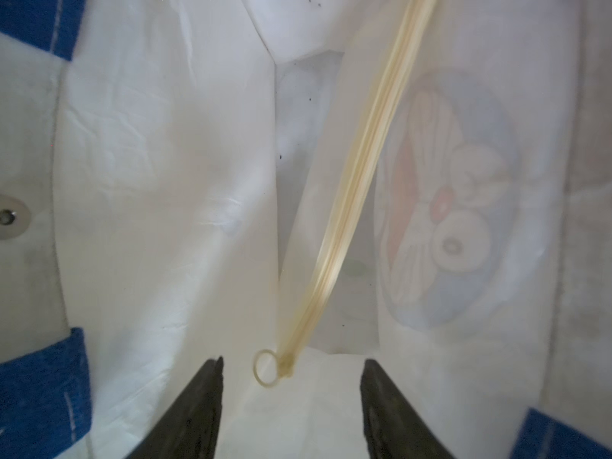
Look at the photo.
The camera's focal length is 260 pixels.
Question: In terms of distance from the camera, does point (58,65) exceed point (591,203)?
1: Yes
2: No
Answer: 1

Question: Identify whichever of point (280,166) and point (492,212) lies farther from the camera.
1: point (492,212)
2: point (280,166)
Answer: 2

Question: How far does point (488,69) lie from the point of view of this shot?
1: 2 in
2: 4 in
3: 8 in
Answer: 2

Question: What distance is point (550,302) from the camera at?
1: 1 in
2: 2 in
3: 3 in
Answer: 3

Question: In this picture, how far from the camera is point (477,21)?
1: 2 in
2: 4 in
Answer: 2

